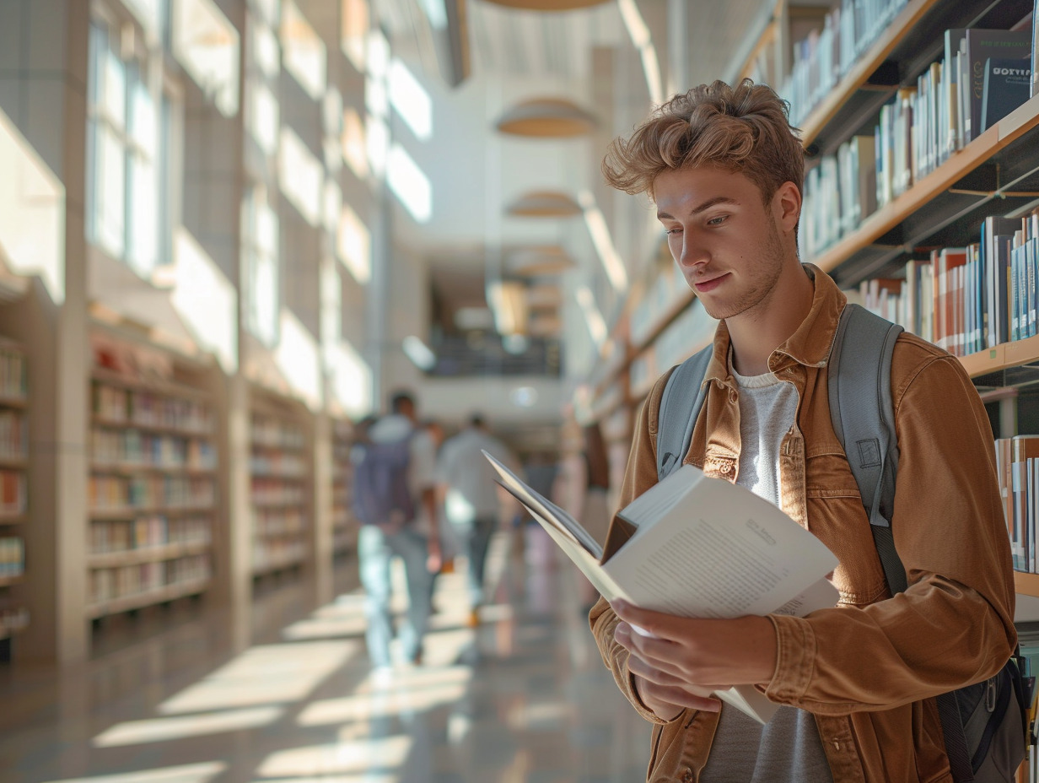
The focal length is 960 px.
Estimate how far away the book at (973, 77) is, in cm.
202.1
